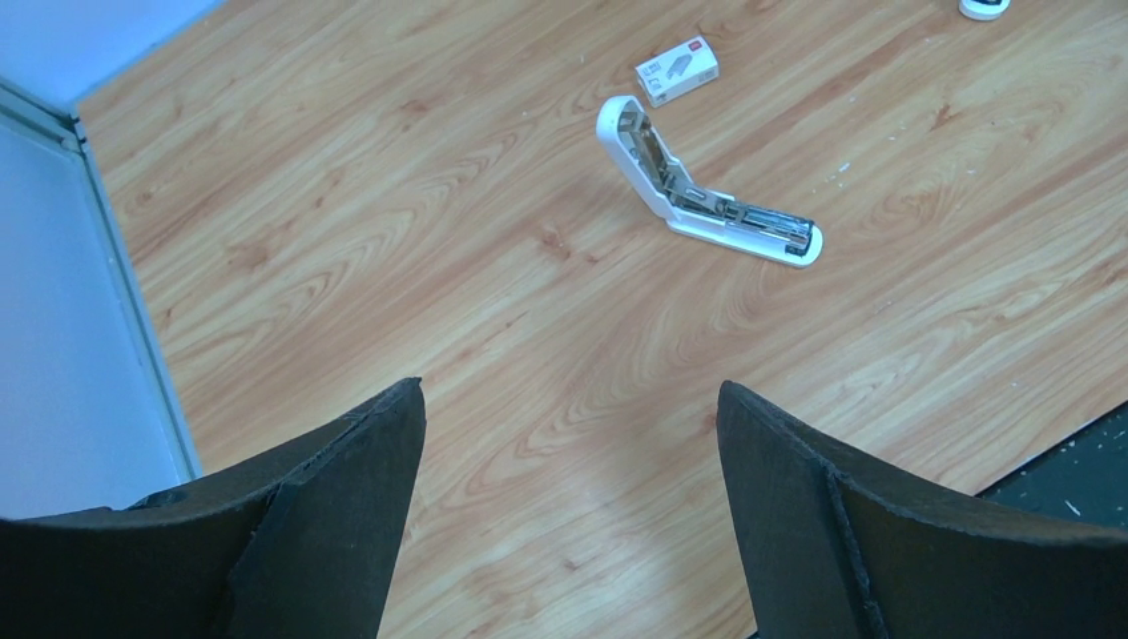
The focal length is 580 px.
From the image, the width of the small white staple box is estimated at 0.03 metres.
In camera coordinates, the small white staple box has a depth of 0.42 metres.
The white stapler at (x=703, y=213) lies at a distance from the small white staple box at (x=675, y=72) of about 0.12 metres.
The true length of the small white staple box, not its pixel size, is 0.06 metres.
